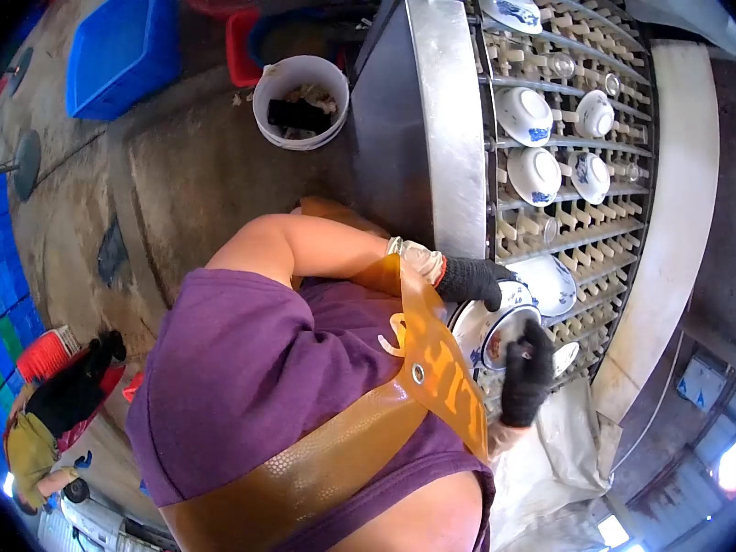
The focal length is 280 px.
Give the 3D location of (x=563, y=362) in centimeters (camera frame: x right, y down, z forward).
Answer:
(55.4, 25.0, 64.1)

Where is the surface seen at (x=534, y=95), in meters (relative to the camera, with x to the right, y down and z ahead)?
(0.253, -0.280, 0.315)

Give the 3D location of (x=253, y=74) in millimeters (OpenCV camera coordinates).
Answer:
(-431, -738, 788)

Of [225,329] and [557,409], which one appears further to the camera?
[557,409]

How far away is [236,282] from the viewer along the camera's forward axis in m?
0.176

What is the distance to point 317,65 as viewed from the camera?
728mm

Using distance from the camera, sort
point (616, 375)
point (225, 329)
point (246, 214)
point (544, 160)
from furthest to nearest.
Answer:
1. point (246, 214)
2. point (616, 375)
3. point (544, 160)
4. point (225, 329)

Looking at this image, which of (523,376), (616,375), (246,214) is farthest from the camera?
(246,214)

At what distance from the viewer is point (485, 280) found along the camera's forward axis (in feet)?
1.076

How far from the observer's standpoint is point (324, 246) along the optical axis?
311 mm

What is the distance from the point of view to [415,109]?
0.316 metres

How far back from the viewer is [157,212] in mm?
1063

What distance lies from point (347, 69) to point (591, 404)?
5.272 feet

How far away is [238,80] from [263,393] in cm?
112.3

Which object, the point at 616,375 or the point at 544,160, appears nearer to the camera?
the point at 544,160

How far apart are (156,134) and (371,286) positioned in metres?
1.354

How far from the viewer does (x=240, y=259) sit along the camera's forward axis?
0.233 metres

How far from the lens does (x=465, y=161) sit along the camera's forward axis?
0.333 meters

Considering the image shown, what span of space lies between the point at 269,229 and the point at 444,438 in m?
0.250

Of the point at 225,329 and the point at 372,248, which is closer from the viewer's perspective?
the point at 225,329

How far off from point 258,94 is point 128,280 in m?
1.168

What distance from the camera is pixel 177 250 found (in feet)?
3.808

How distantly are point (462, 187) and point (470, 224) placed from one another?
5.6 cm
